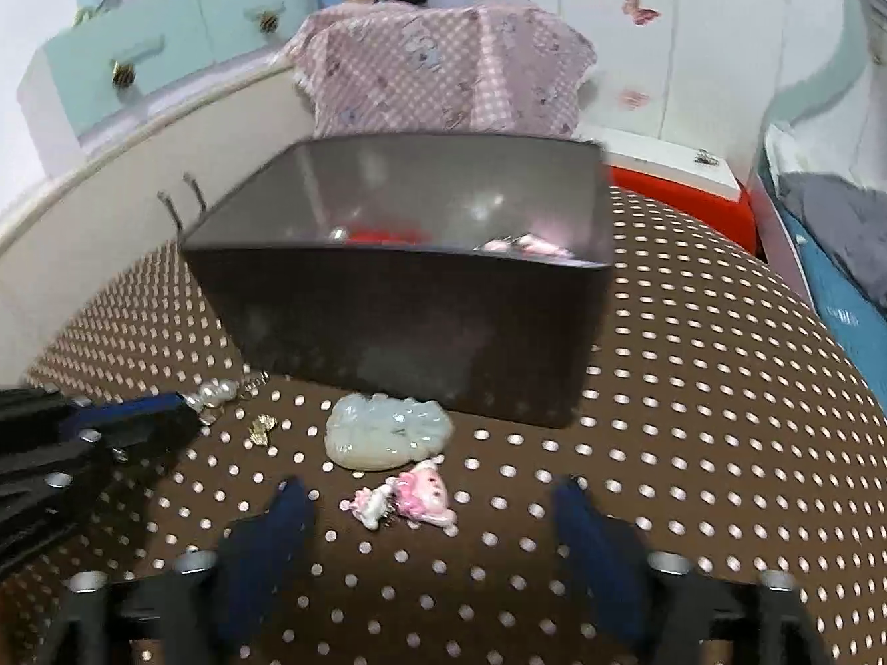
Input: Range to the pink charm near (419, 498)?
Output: 12.0 centimeters
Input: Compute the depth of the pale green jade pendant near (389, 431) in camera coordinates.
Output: 13.5 centimeters
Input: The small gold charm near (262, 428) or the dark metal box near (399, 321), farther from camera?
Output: the small gold charm
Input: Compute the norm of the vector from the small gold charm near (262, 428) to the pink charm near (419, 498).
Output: 6.8 centimeters
